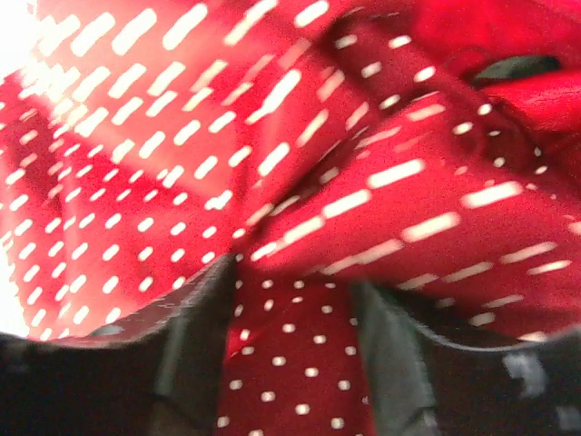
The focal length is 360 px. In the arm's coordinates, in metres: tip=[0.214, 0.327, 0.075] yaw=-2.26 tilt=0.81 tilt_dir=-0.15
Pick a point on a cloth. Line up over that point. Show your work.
Cloth: pixel (315, 140)
Where the gripper would land: (289, 268)
Gap right in the image ≈ 0.017 m
Gap up in the image ≈ 0.052 m
Image right, in the arm's axes = (cos(yaw), sin(yaw)) = (cos(-2.26), sin(-2.26)) = (-0.636, -0.772)
Image up, in the arm's axes = (-sin(yaw), cos(yaw)) = (0.772, -0.636)
Move = gap right × image right + gap up × image up = 0.017 × (-0.636, -0.772) + 0.052 × (0.772, -0.636) = (0.029, -0.046) m
Goal = tip + move = (0.214, 0.327) + (0.029, -0.046) = (0.243, 0.281) m
Distance to move = √(0.029² + (-0.046)²) = 0.054 m
Lined up already (within 0.02 m)? 0.054 ≥ 0.02, so no
